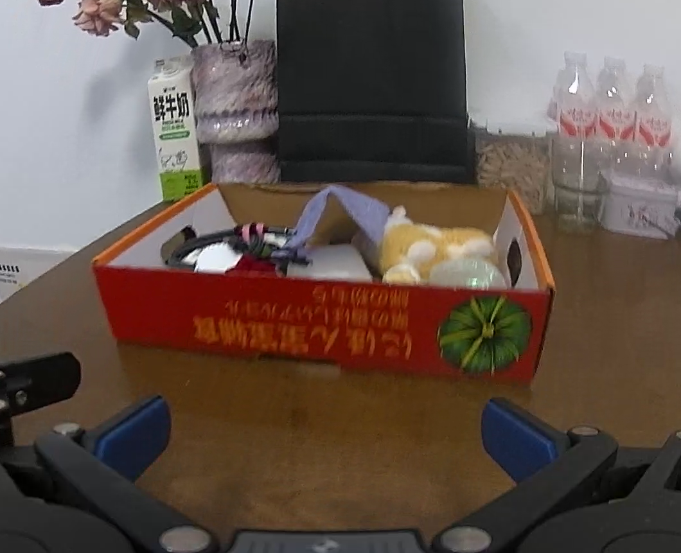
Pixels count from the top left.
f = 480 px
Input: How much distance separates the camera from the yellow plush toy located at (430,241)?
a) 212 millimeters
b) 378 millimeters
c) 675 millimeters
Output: b
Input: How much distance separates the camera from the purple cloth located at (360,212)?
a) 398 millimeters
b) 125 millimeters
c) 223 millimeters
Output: a
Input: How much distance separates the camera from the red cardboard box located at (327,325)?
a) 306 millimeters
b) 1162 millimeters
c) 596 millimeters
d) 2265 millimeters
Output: a
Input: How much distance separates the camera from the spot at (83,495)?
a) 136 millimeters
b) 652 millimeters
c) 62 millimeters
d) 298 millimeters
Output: c
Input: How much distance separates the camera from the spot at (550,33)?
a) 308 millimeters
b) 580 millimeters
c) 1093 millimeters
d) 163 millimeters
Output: b
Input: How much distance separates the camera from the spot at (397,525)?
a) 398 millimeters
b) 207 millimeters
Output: b
